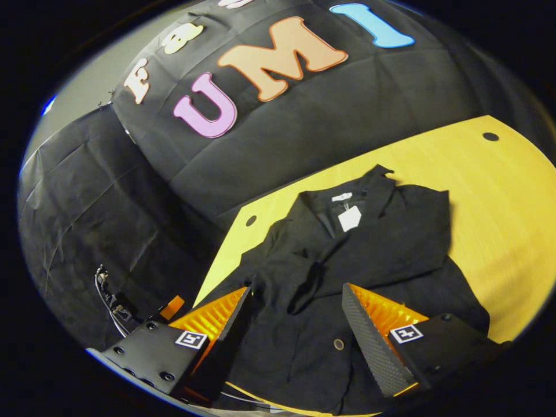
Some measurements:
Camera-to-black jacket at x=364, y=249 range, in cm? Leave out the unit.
27.2

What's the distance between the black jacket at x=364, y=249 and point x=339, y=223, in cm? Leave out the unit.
11.1

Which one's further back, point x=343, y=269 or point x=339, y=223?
point x=339, y=223

